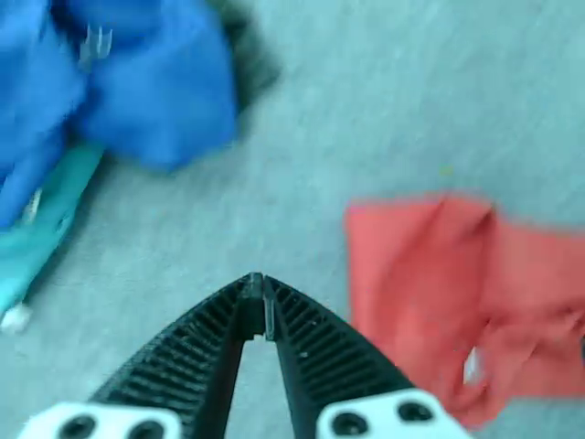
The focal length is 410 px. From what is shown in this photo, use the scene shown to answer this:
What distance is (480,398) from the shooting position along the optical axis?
10.91 inches

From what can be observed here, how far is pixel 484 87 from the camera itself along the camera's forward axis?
27.6 cm

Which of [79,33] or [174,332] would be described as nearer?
[174,332]

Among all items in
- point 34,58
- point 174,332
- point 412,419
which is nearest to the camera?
point 412,419

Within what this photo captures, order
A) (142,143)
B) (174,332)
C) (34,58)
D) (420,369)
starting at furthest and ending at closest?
(420,369)
(142,143)
(34,58)
(174,332)

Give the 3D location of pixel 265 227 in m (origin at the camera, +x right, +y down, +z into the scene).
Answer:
(-0.011, 0.007, 0.269)

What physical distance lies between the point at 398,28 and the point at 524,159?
0.398 ft

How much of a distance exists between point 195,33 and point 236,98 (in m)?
0.05

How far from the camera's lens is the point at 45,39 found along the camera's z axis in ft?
0.60

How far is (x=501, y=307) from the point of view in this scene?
27.4 centimetres

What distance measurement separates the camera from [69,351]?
0.26 meters

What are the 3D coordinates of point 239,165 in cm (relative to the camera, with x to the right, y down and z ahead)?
(-2.7, -3.2, 26.5)

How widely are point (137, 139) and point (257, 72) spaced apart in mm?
86

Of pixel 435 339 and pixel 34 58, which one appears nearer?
pixel 34 58

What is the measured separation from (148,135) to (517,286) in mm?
250

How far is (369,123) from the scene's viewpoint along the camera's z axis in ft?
0.89

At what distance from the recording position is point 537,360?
28.3 centimetres

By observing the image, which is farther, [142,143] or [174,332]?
[142,143]

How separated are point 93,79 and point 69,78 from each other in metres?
0.02

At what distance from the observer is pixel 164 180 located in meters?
0.26

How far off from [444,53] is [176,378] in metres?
0.27

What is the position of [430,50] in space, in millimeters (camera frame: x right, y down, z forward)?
(97, -108, 272)

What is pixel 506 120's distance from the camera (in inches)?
10.97
